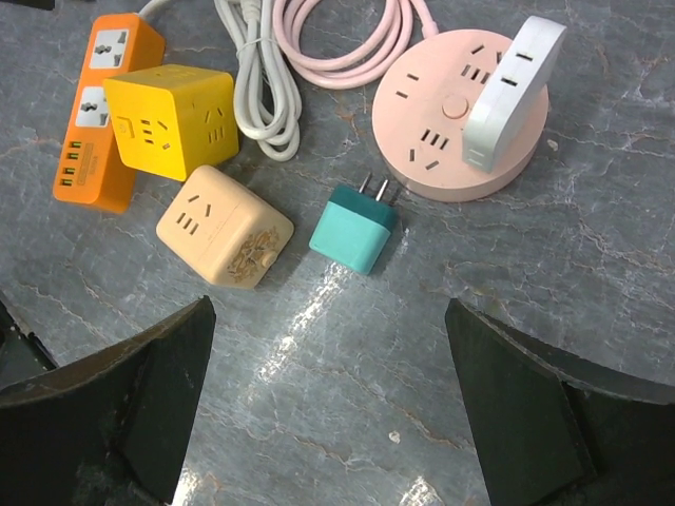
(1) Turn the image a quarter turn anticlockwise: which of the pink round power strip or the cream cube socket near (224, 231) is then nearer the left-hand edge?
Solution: the pink round power strip
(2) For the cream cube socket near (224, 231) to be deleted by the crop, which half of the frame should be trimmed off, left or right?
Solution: left
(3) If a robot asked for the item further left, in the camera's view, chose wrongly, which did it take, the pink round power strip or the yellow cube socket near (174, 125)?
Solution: the pink round power strip
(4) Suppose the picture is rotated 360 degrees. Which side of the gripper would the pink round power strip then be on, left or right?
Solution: right
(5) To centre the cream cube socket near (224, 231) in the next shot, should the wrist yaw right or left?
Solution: left
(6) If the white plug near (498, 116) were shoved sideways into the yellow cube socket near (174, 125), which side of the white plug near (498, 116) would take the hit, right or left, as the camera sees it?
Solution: left
